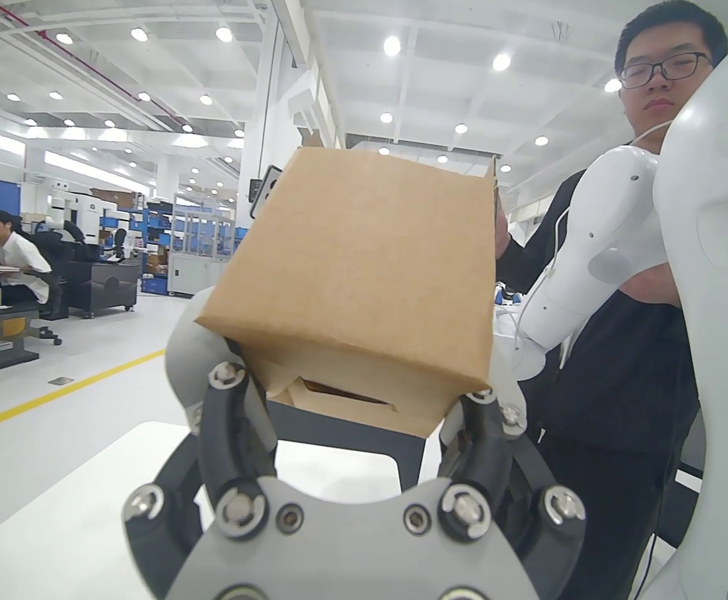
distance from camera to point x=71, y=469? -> 4.0 ft
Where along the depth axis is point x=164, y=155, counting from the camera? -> 19.6 ft
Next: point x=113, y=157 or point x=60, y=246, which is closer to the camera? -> point x=60, y=246
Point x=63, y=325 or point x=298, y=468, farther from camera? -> point x=63, y=325
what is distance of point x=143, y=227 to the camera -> 18.7 ft
